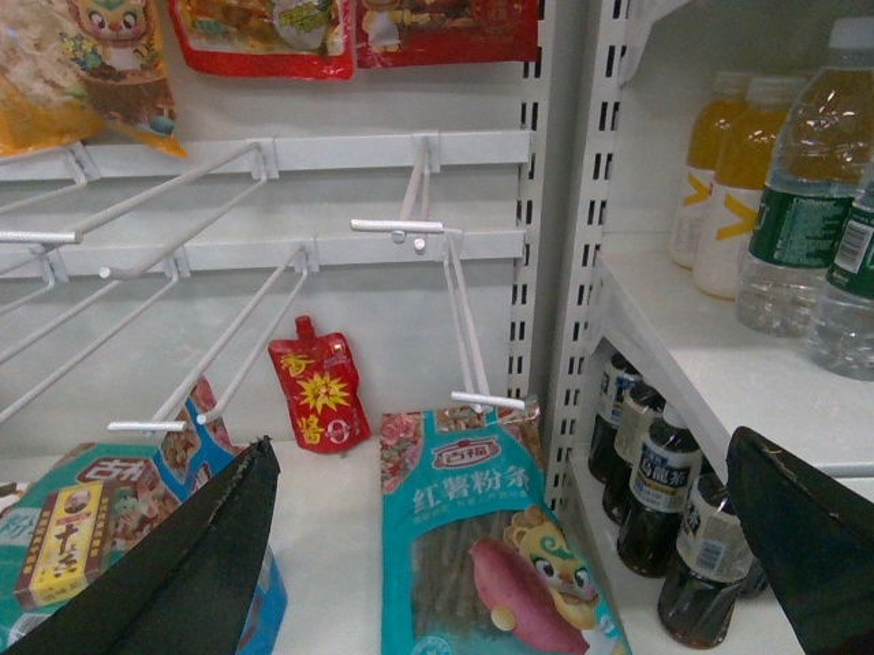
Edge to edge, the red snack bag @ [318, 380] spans 9 cm.
